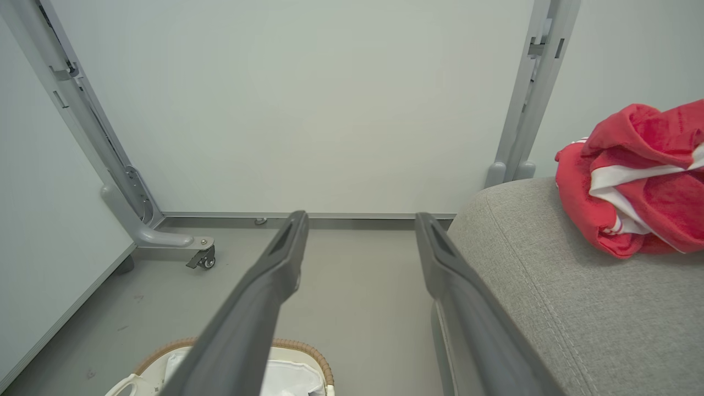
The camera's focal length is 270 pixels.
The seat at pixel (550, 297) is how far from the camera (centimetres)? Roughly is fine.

Approximately 24 cm

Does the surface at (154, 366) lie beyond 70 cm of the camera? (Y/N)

N

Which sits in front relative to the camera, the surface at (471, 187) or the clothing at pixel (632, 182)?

The clothing at pixel (632, 182)

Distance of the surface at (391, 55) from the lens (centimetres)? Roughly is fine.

Approximately 53 cm

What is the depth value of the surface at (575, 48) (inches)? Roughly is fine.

Approximately 20 in

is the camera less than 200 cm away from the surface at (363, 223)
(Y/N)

Y

